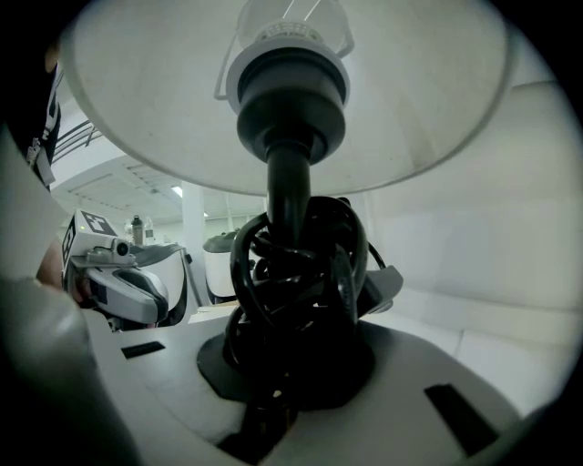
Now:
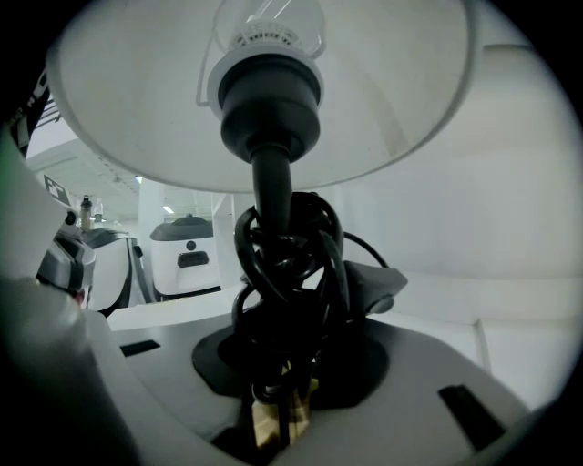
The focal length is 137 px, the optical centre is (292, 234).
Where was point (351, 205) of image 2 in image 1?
[380, 235]
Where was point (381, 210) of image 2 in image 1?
[401, 243]
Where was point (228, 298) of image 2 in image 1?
hidden
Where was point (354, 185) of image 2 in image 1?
[383, 220]
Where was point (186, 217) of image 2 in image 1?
[235, 231]
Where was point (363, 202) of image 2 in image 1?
[389, 235]
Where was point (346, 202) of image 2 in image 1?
[376, 233]
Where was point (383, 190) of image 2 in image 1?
[404, 229]
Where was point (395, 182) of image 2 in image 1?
[413, 224]
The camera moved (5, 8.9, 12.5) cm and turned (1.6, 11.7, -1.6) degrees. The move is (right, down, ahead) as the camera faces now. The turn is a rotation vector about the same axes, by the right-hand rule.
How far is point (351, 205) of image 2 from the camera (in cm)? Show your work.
Same point in image 1: (380, 235)
Lens distortion: too large to triangulate
Estimated depth ≈ 29.9 cm
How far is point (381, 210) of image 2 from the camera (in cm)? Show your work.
Same point in image 1: (401, 243)
Lens distortion: too large to triangulate
Estimated depth ≈ 24.6 cm
